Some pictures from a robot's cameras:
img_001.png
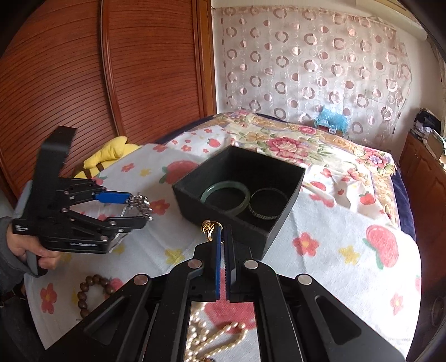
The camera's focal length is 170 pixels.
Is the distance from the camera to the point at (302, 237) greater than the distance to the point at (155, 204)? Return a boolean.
false
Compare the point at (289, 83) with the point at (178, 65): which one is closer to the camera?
point at (178, 65)
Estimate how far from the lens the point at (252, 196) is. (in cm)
24.3
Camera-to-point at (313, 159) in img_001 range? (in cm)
85.2
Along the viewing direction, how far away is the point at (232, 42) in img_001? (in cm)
153.9
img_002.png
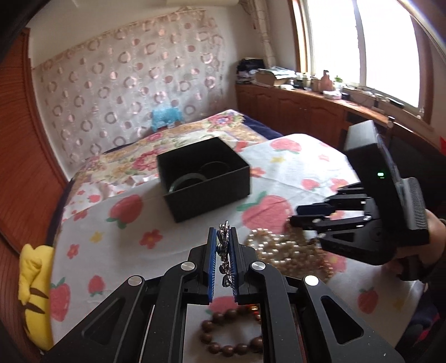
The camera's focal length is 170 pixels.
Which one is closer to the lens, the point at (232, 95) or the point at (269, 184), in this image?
point at (269, 184)
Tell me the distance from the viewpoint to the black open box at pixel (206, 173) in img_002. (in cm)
31.7
